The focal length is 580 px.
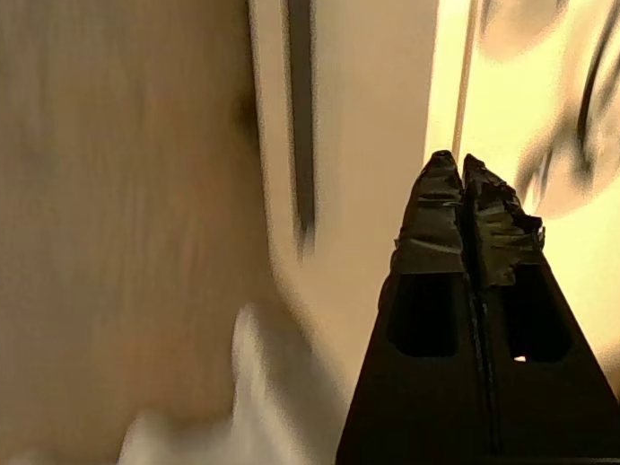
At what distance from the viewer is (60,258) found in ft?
2.398

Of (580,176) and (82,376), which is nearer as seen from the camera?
(580,176)

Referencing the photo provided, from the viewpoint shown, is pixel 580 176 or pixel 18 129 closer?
pixel 580 176

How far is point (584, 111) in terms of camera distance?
1.132 ft

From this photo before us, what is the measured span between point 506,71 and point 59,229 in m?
0.568

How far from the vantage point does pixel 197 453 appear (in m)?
0.939

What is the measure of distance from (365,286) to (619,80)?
241 mm

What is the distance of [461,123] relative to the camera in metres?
0.309

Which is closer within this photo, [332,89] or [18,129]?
[332,89]

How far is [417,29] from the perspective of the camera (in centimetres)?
28.5

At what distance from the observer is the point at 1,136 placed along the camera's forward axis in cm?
63.3

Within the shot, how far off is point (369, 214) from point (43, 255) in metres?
0.461

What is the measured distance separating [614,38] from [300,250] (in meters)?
0.363

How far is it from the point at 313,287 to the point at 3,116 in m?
0.350

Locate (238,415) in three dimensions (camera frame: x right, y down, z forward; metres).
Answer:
(-0.113, 0.298, 0.993)

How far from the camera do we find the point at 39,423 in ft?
2.790

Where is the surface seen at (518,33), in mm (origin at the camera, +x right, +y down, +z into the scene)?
(109, -105, 289)

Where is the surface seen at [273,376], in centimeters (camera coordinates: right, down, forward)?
(-4.8, 20.2, 84.4)

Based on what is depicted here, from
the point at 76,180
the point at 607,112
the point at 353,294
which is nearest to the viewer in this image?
the point at 607,112

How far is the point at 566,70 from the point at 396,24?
0.348 feet

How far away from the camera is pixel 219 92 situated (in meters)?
0.697

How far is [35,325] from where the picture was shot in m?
0.766

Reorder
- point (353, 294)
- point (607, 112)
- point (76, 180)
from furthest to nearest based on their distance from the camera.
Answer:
point (76, 180), point (353, 294), point (607, 112)
